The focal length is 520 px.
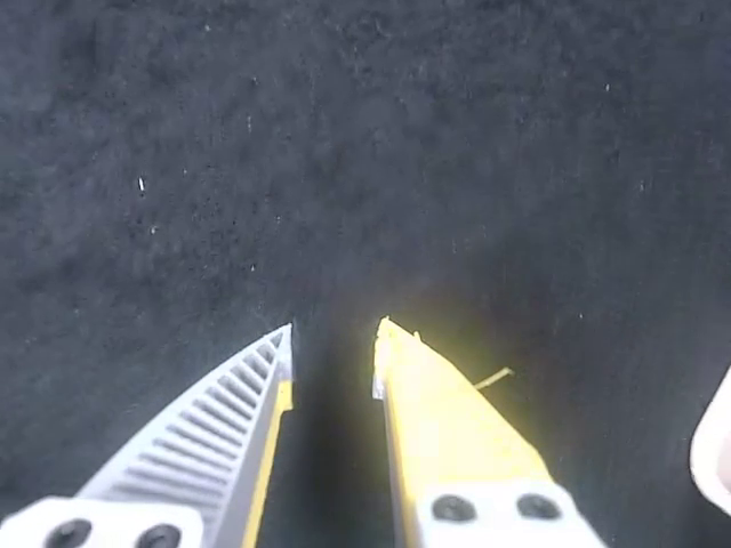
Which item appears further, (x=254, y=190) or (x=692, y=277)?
(x=692, y=277)

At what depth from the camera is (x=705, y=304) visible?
181mm

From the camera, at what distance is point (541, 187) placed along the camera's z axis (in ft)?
0.557

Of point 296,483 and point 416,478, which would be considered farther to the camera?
point 296,483

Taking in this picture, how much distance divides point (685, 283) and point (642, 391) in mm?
40

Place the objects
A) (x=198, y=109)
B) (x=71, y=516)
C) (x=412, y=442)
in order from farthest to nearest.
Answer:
1. (x=198, y=109)
2. (x=412, y=442)
3. (x=71, y=516)

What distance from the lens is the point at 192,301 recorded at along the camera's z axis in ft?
0.482

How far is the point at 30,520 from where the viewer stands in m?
0.068

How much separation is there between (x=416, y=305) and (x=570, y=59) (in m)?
0.097

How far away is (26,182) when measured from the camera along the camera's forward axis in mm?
140

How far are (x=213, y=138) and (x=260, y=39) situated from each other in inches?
1.30

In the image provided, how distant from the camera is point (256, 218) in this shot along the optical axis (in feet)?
0.497

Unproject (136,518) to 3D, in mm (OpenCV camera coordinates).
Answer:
(-28, 33, 68)

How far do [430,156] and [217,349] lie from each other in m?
0.087

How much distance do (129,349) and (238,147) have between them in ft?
0.211

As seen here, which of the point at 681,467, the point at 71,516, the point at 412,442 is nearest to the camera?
the point at 71,516

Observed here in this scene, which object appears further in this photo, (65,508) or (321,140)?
(321,140)

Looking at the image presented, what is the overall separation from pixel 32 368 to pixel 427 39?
0.488 feet

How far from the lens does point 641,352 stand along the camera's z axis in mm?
175

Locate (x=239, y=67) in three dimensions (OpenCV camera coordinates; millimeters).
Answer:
(-33, -58, 152)

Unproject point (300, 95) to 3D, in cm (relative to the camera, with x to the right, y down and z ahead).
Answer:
(-1.6, -5.1, 15.5)

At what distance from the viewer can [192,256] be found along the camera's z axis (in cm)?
14.7

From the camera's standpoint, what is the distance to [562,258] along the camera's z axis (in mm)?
171
